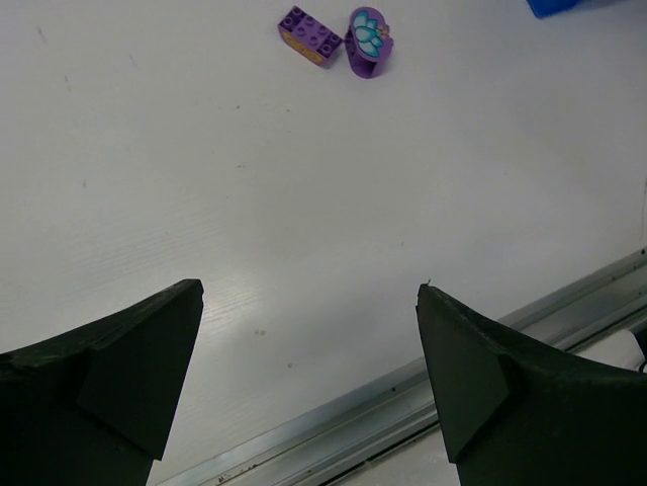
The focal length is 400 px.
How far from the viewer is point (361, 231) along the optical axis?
0.40 metres

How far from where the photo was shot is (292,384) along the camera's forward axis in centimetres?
36.1

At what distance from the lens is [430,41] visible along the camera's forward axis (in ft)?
1.47

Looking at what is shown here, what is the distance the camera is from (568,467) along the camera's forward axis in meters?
0.06

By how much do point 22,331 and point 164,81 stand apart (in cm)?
26.1

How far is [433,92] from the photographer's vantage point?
0.44 meters

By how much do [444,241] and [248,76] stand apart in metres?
0.26

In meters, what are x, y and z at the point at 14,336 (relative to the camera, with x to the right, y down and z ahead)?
(-0.261, 0.076, 0.332)

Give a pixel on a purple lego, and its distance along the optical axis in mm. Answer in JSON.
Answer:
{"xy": [309, 34], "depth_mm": 403}

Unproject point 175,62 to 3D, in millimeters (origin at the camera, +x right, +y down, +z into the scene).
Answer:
(-149, -185, 395)

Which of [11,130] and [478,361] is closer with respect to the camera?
[478,361]

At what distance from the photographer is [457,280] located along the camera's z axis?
0.40 metres

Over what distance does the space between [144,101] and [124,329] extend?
354 millimetres

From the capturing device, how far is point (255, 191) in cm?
38.5

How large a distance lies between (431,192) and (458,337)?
1.086 feet

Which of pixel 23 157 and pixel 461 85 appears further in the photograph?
pixel 461 85

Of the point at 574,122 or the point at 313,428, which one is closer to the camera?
the point at 313,428

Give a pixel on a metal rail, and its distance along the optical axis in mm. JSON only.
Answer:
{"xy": [404, 405], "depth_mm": 374}

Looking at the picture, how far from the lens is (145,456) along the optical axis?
0.10 meters
